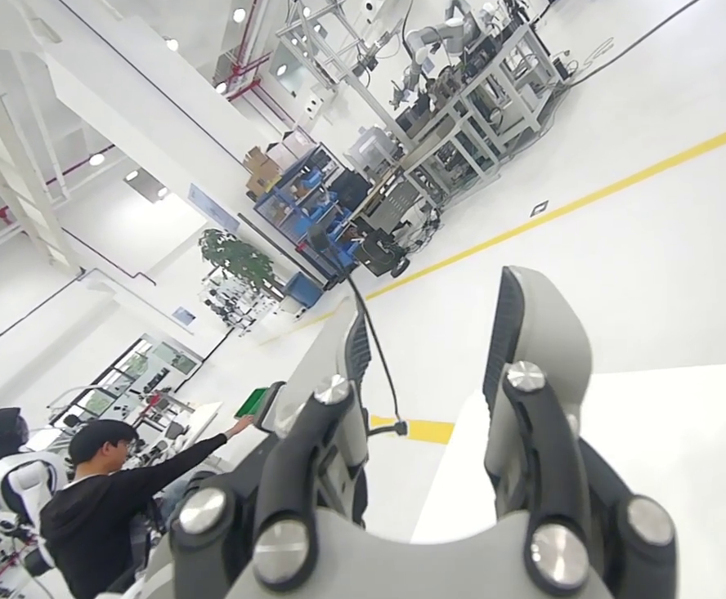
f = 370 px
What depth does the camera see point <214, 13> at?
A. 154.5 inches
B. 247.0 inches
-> B. 247.0 inches
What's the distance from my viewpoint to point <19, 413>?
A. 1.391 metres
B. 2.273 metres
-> B. 2.273 metres
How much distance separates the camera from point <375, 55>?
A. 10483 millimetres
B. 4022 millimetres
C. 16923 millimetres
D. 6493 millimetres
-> B. 4022 millimetres
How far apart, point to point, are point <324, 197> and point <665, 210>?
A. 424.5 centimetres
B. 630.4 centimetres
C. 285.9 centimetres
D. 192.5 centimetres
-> A. 424.5 centimetres
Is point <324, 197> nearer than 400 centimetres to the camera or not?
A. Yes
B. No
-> B. No
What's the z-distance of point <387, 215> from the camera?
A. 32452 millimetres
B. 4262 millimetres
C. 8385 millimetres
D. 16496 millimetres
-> B. 4262 millimetres
